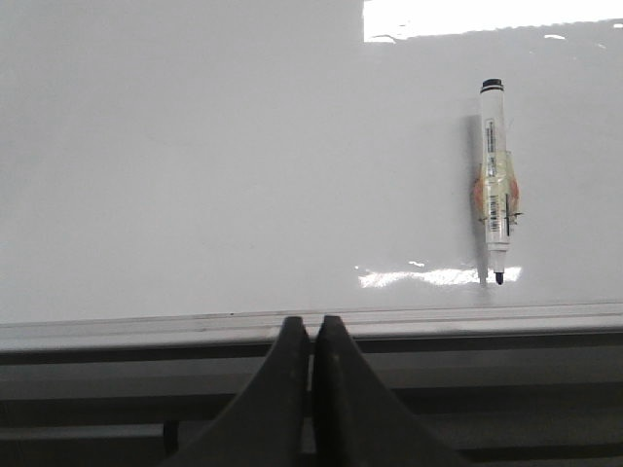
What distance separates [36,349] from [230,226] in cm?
15.0

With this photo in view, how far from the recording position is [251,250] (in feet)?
1.10

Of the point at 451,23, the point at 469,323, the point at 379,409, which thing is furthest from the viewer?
the point at 451,23

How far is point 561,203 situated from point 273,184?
0.666 feet

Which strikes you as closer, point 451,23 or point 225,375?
point 225,375

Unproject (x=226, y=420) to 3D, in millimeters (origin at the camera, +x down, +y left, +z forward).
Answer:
(30, 12, 70)

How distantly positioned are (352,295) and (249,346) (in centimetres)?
7.8

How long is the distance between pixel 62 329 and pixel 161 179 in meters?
0.12

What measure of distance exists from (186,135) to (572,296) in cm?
29.3

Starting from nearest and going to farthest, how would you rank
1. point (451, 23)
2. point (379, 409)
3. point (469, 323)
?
1. point (379, 409)
2. point (469, 323)
3. point (451, 23)

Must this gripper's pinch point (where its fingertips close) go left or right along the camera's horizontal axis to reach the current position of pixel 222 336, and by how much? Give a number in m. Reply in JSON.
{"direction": "left", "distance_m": 0.059}

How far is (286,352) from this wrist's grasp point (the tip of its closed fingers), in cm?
2.5

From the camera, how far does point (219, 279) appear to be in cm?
33.2

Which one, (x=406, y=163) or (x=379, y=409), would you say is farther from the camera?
(x=406, y=163)

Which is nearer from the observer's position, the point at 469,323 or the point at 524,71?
the point at 469,323

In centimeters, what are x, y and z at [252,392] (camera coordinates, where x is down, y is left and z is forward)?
(2.9, 1.0, 7.9)

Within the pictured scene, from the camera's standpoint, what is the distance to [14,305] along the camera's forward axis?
332mm

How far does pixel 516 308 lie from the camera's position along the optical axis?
0.33 metres

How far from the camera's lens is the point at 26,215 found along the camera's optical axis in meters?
0.35

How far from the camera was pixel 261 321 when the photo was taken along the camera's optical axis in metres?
0.32

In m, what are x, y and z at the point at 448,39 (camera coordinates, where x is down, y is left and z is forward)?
(-0.133, -0.104, 0.367)

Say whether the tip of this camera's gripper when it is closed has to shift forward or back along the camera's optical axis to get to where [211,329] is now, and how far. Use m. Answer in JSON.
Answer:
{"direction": "forward", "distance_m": 0.207}

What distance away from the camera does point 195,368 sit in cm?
33.1

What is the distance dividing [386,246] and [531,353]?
0.12 meters

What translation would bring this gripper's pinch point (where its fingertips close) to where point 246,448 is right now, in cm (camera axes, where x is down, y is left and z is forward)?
(-0.2, 0.8, -5.3)

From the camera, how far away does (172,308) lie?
329 mm

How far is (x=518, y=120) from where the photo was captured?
35.1 cm
